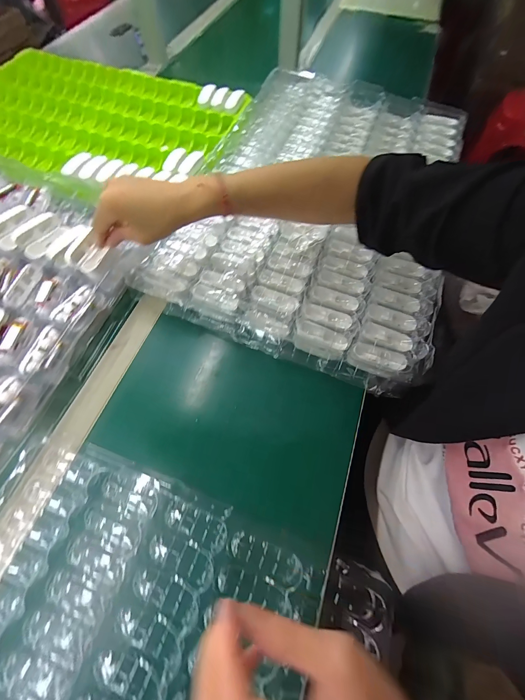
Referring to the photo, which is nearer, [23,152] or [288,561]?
[288,561]

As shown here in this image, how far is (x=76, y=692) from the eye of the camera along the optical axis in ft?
0.820

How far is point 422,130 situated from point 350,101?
16.4 cm

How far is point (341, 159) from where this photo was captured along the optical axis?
315 mm

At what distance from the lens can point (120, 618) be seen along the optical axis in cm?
27.1

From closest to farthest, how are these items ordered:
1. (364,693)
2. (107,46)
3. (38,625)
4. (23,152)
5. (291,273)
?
(364,693) < (38,625) < (291,273) < (23,152) < (107,46)

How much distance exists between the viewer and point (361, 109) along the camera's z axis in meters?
0.580

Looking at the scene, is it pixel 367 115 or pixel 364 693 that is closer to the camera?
pixel 364 693

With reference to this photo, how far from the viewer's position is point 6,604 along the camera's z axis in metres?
0.270

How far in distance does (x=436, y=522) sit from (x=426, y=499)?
0.084 feet

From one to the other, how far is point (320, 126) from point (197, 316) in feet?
1.542

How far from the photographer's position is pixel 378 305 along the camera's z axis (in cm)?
39.6

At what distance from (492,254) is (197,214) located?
11.53 inches

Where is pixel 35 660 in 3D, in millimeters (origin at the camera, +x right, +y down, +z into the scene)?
(-199, 273, 256)

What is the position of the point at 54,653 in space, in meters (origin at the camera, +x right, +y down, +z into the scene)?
(-0.184, 0.269, 0.258)

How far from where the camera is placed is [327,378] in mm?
374

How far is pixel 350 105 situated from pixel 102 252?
22.64 inches

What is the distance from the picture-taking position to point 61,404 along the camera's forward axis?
1.193ft

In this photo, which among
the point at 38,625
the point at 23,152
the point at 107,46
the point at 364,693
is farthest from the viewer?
the point at 107,46

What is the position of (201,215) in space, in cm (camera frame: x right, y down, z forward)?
(-6.8, -15.0, 32.6)

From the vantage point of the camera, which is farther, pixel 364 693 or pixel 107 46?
pixel 107 46

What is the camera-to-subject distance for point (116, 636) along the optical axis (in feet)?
0.870

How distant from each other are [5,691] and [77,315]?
0.361 metres
